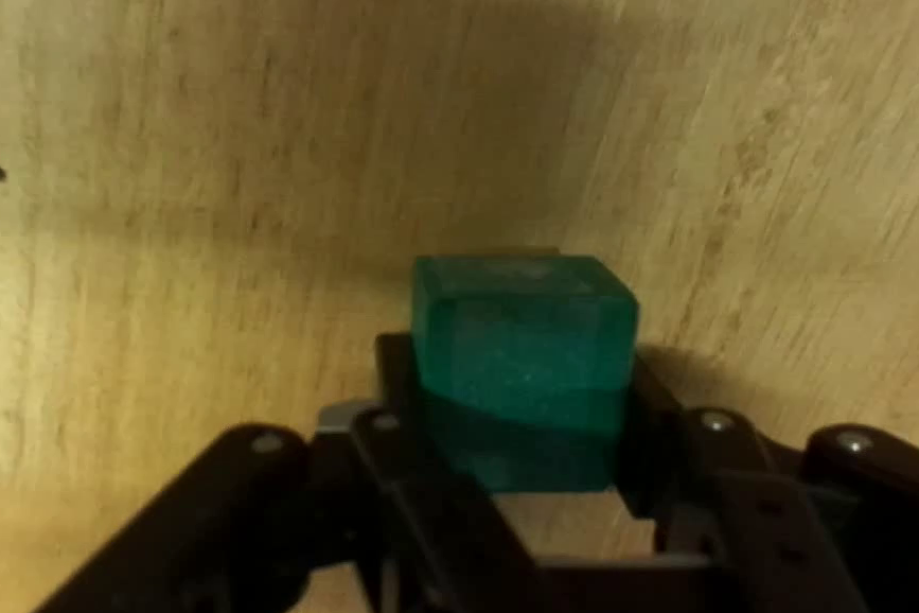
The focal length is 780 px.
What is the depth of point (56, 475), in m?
0.19
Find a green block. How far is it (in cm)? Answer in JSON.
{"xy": [524, 372], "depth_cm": 14.0}
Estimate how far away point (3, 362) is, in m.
0.18
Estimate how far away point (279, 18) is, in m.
0.16
